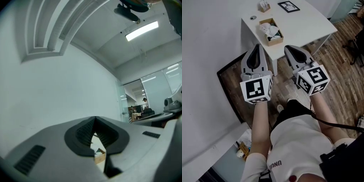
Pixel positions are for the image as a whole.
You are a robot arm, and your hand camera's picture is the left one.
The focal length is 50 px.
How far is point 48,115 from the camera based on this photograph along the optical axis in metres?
0.467

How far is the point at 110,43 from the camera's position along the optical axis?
156.4 centimetres

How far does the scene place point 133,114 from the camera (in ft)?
8.290

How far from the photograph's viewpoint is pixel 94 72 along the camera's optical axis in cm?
122.3

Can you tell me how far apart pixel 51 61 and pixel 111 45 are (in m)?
2.193

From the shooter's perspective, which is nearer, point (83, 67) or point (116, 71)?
point (83, 67)

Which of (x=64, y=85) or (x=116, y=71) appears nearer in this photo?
(x=64, y=85)

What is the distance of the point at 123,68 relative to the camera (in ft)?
7.939

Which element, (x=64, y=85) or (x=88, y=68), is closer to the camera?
(x=64, y=85)

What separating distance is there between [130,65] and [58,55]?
2.999 metres

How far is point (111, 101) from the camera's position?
134.6 cm

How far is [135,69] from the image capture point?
1.967 m

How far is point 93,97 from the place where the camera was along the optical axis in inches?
37.87

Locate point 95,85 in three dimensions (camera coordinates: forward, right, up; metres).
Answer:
(1.113, 0.100, 0.124)

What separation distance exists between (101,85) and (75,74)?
2.179 ft

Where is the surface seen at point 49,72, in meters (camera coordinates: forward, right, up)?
(0.588, -0.541, 0.231)

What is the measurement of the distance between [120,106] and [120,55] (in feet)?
7.387

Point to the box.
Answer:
[99, 156]
